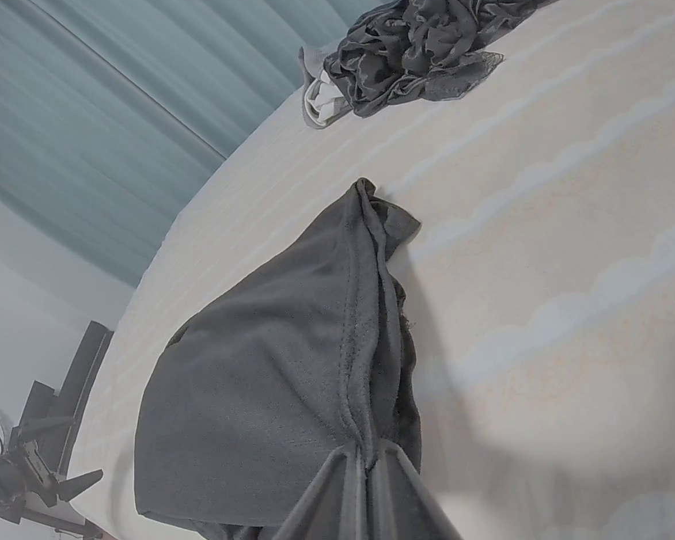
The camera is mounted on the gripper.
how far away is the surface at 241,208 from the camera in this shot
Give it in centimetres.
About 53.1 centimetres from the camera.

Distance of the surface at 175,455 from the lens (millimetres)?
That's 174 millimetres.

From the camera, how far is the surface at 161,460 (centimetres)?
I'd say 18.3 centimetres.

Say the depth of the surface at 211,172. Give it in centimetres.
175.3 centimetres from the camera.

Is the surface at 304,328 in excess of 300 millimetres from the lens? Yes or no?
No.

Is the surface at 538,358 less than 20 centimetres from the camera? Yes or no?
Yes.

